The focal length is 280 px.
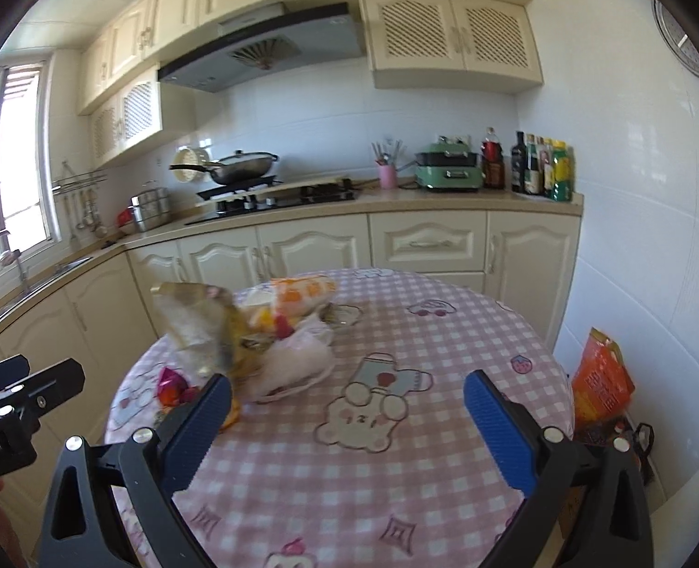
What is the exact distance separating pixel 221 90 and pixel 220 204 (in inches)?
30.98

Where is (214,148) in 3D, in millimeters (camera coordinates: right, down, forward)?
(-794, -813, 1416)

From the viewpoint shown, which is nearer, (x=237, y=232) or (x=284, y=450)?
(x=284, y=450)

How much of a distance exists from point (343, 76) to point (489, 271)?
3.886ft

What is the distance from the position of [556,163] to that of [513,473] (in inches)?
44.85

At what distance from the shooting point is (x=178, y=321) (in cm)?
18.7

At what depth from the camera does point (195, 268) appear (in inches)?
43.18

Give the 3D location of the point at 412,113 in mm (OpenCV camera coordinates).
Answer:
(317, -863, 1221)

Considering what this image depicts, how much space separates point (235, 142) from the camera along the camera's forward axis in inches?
54.81

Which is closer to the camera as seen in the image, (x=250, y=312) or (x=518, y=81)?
(x=250, y=312)

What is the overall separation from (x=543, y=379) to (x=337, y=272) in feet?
1.393

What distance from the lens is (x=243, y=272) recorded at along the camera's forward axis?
1072mm

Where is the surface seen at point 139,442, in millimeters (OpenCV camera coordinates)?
(-62, 46, 57)

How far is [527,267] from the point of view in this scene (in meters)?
0.903

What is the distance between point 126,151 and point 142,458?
6.304 ft

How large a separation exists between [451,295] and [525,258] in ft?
2.206

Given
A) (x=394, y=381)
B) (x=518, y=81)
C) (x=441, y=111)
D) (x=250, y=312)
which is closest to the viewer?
(x=394, y=381)

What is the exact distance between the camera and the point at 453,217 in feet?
2.880

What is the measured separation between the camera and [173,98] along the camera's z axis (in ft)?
3.650

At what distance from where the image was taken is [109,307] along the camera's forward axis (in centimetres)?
99.9

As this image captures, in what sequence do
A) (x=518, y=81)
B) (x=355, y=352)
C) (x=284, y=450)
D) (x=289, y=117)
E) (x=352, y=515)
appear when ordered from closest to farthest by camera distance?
1. (x=352, y=515)
2. (x=284, y=450)
3. (x=355, y=352)
4. (x=518, y=81)
5. (x=289, y=117)

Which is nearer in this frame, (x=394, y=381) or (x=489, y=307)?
(x=394, y=381)

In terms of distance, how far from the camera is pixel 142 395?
0.271 metres
